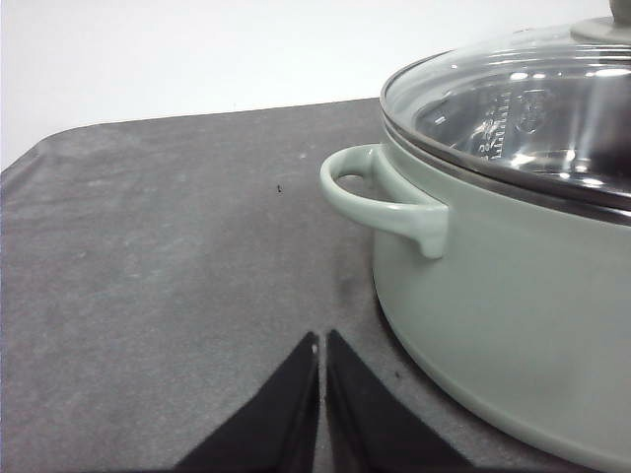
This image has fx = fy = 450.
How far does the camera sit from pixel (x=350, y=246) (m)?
0.372 meters
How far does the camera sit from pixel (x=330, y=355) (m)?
0.113 meters
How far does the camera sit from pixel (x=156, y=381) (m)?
0.270 meters
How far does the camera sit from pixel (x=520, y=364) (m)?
0.179 meters
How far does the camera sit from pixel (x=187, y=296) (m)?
0.334 meters
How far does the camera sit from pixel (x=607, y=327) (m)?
0.149 meters
